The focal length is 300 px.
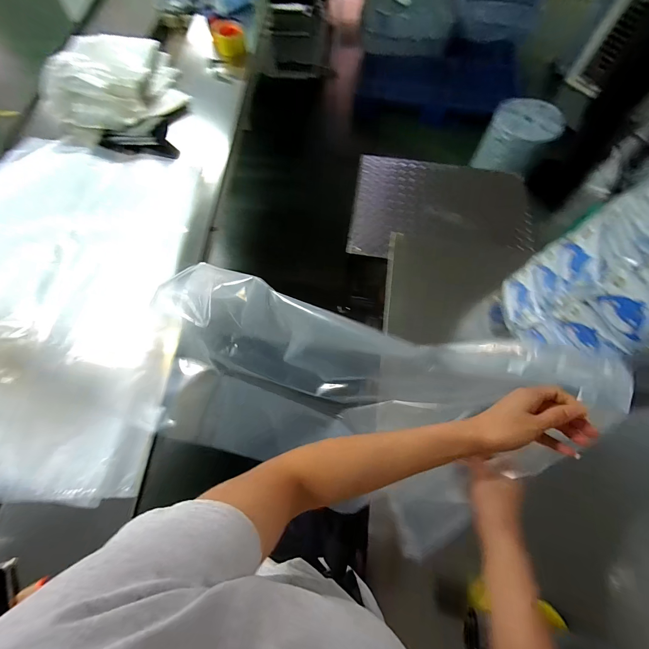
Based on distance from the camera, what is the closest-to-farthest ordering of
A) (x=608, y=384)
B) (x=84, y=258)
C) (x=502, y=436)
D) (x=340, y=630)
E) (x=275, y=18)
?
(x=340, y=630) → (x=502, y=436) → (x=608, y=384) → (x=84, y=258) → (x=275, y=18)

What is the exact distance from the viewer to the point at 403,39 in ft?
5.985

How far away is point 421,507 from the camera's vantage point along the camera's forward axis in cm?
47.0

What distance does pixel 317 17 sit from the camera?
5.047 feet

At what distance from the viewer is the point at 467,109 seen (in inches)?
75.62

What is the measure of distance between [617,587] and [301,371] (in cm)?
81.6

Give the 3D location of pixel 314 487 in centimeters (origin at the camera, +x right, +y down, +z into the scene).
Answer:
(-1.1, 17.5, 32.6)

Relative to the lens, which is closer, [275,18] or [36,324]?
[36,324]

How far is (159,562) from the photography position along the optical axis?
163 mm

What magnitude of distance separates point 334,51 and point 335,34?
0.082 m

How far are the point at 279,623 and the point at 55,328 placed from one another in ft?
2.287

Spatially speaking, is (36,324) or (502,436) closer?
(502,436)

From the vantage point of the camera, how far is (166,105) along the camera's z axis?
2.731ft

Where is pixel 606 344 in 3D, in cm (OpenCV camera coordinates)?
(49.1, 3.4, 52.9)

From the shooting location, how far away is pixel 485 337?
779 millimetres

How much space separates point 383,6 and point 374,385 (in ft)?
7.325

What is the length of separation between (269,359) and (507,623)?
0.441 m

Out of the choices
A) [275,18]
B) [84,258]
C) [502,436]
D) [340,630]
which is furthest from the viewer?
[275,18]

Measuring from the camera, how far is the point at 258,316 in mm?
528

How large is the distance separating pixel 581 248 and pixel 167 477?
2.746 ft

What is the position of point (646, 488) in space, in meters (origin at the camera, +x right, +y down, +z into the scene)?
(0.768, 0.392, 0.726)

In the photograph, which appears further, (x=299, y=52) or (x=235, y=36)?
(x=299, y=52)

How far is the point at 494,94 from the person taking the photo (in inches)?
72.06
